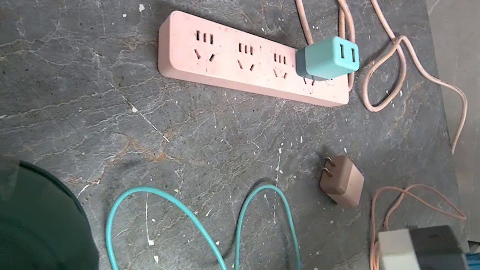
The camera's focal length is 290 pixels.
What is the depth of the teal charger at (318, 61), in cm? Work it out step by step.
Real size ~ 5.8 cm
Edge pixels: (297, 68), (358, 49)
Size in pixels = sqrt((358 - 297)**2 + (68 - 49)**2) = 64 px
Depth = focal length * real size / size in pixels = 290 * 5.8 / 64 = 26.3 cm
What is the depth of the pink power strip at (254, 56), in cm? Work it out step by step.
Real size ~ 4.8 cm
Edge pixels: (248, 91), (259, 36)
Size in pixels = sqrt((259 - 248)**2 + (91 - 36)**2) = 56 px
Depth = focal length * real size / size in pixels = 290 * 4.8 / 56 = 24.9 cm
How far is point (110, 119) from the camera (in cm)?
21.0
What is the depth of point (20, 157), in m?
0.18
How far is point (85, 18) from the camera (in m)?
0.21
